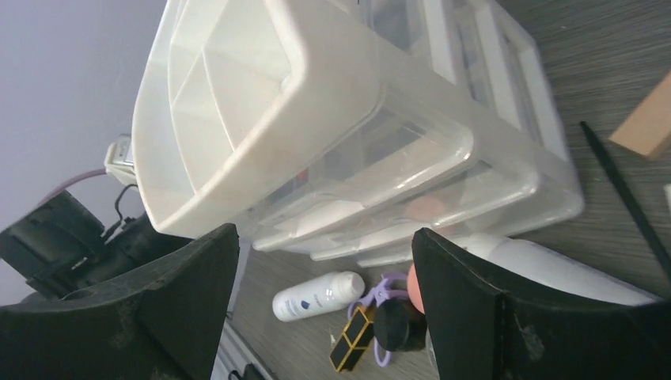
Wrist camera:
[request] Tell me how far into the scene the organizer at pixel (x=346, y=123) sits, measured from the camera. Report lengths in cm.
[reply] Approx. 14.1 cm
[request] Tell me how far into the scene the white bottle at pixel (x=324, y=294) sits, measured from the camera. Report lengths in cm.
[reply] Approx. 38.6 cm
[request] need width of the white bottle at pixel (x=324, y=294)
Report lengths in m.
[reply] Approx. 0.041 m
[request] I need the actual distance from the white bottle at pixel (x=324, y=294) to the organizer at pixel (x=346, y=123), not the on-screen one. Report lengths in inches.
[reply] Approx. 11.2 in
